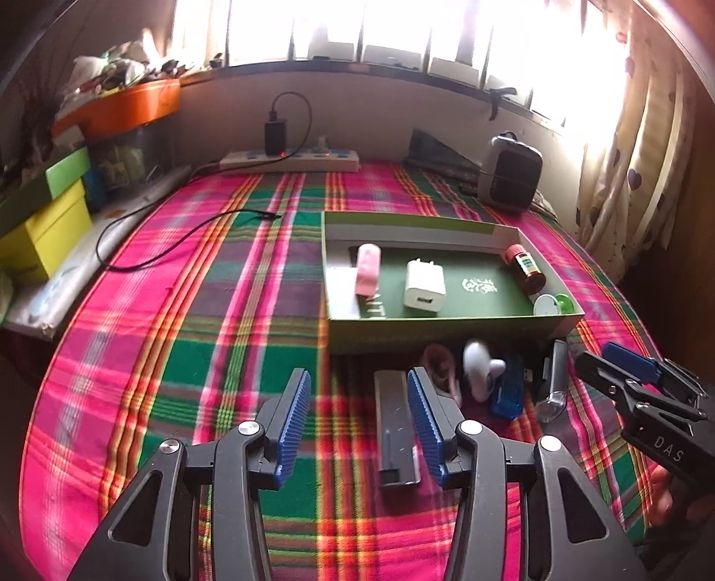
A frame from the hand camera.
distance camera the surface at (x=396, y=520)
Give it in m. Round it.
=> approx. 0.11 m
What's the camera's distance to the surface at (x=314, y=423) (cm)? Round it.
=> approx. 15 cm
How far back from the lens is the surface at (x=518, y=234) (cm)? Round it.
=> approx. 29 cm
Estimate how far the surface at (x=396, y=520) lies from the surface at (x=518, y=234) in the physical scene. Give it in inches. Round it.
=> approx. 13 in
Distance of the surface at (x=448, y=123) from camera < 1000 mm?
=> yes
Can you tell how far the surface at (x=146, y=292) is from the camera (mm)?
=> approx. 204 mm
